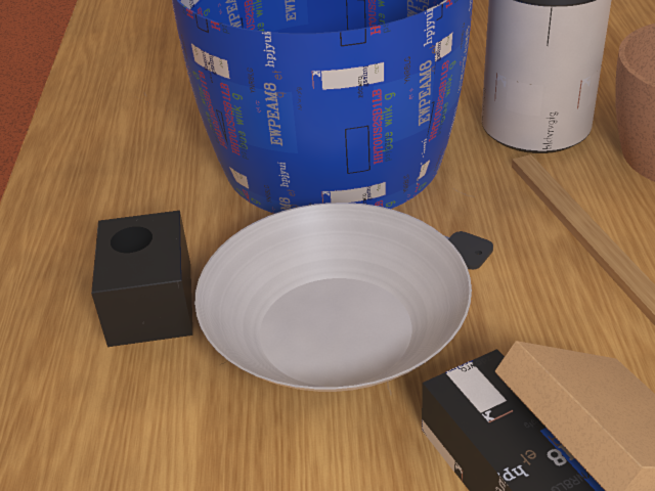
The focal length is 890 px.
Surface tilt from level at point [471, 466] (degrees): 90 deg
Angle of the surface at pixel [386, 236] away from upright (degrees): 42 deg
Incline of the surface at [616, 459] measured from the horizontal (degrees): 55 deg
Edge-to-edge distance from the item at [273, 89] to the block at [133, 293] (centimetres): 5 cm
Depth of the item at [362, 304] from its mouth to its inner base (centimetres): 3 cm
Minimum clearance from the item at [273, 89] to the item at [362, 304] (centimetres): 2 cm
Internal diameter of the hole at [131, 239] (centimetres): 2 cm
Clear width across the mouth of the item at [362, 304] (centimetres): 14 cm
